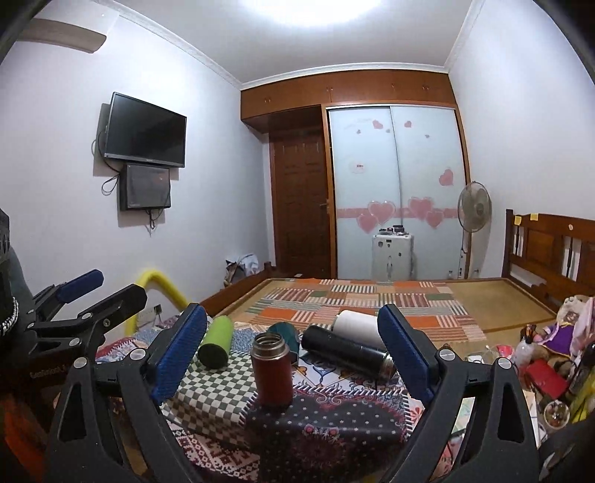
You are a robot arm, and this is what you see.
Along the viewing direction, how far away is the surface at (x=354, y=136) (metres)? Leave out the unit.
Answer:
2.144
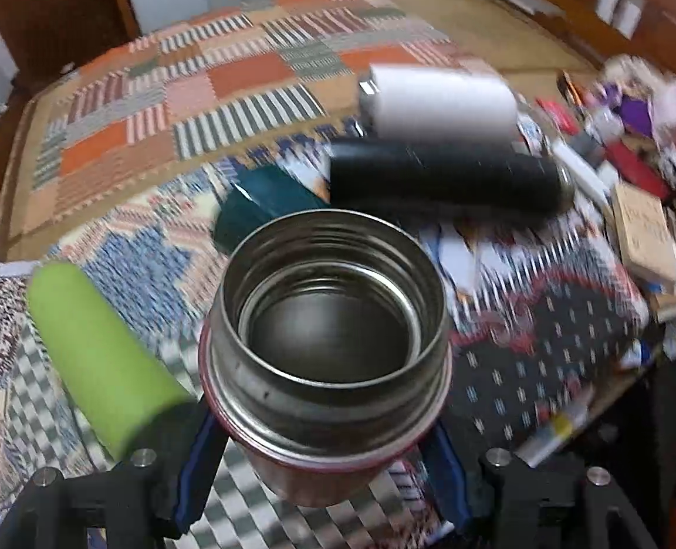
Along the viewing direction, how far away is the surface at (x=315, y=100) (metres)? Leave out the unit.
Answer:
0.661
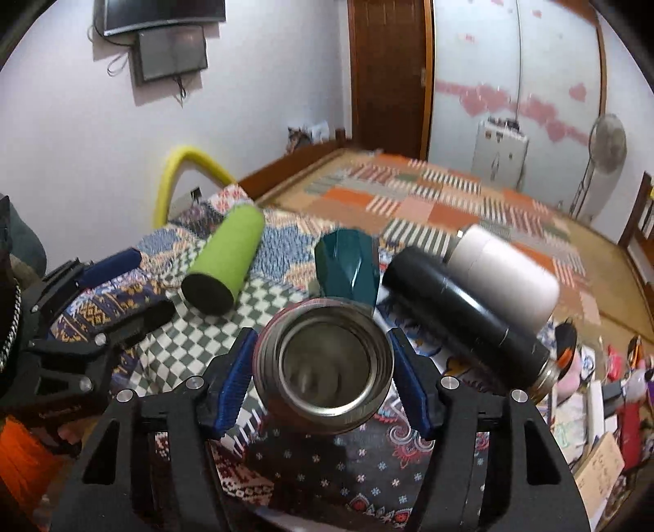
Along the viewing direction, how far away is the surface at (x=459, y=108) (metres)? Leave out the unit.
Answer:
1.429
